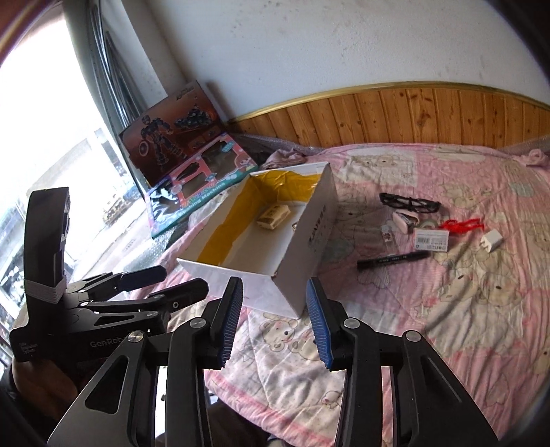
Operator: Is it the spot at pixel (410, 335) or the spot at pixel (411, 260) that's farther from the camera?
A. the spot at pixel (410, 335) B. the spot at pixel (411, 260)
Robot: B.
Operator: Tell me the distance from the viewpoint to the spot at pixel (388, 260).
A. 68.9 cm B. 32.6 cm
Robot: B.
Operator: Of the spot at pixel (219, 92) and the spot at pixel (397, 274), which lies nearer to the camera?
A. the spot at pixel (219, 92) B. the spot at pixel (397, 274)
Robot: B.
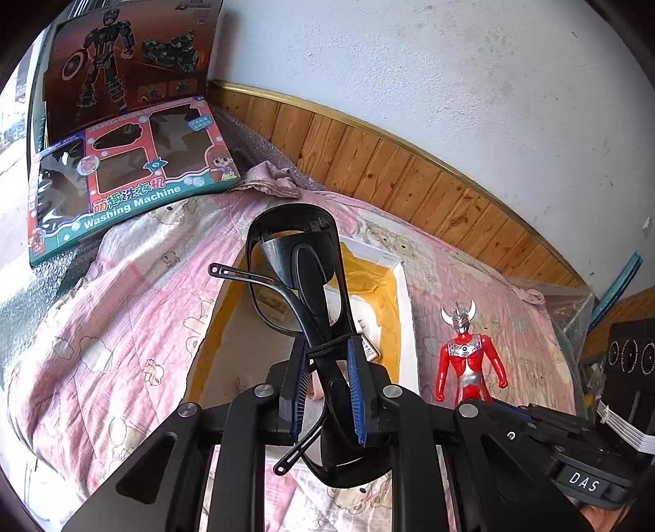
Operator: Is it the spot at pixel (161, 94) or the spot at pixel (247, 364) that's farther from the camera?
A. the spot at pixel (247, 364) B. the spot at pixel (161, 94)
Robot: B.
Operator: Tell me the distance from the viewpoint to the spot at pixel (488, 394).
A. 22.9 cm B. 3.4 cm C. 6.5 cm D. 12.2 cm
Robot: D.
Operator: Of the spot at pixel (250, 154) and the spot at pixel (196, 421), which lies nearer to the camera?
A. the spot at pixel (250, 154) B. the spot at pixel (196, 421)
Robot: B.
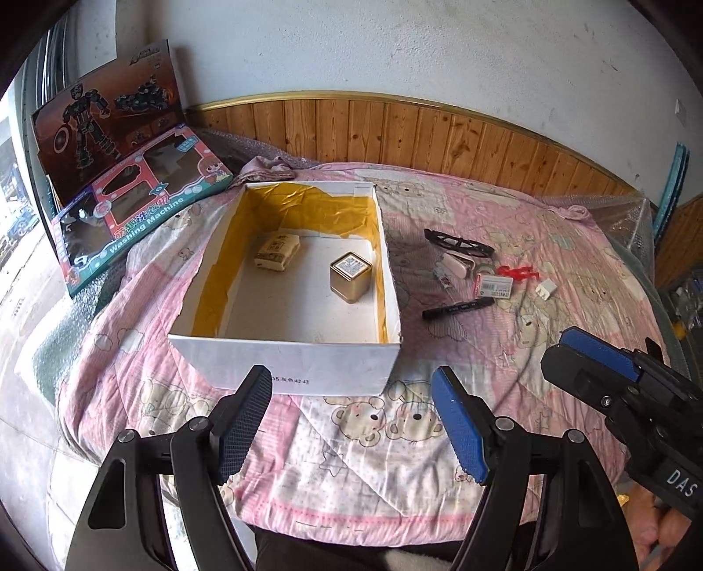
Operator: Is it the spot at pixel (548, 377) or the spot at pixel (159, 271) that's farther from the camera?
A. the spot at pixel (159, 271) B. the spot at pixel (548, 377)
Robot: A.
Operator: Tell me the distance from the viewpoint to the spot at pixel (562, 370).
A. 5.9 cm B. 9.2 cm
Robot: B.
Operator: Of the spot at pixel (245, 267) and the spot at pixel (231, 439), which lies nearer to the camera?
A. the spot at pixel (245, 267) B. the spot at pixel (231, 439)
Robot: B.
